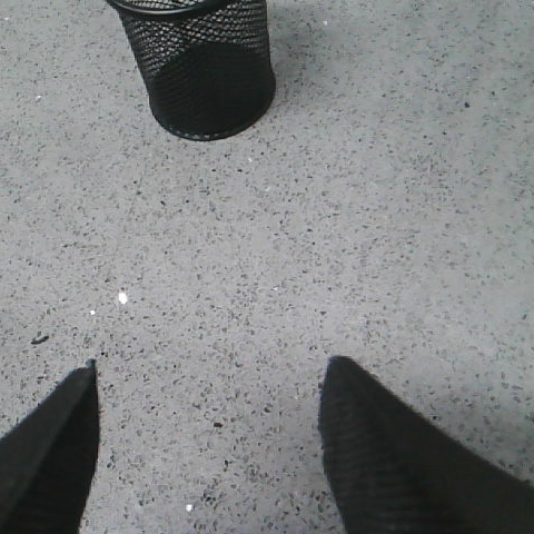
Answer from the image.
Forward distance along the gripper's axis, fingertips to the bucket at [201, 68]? 0.214 m
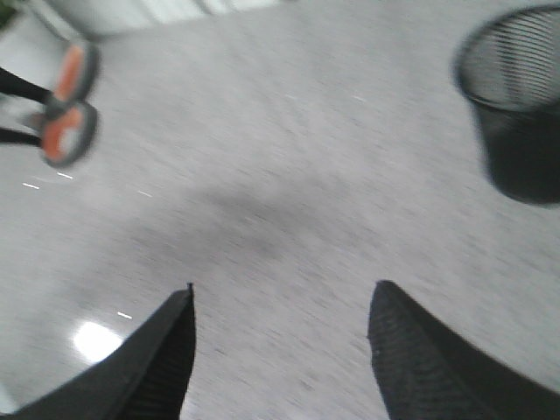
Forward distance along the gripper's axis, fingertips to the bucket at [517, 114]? 0.147 m
